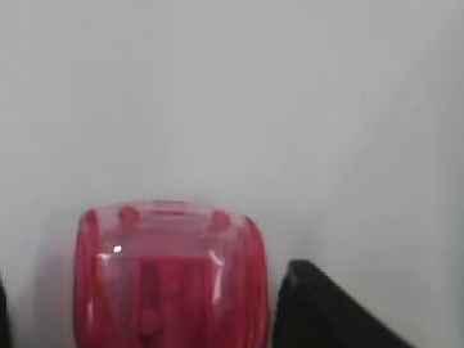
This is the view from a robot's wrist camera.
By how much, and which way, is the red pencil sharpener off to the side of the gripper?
Roughly 0.005m right for the red pencil sharpener.
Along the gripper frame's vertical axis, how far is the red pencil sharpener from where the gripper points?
I'd say 0.004m down.
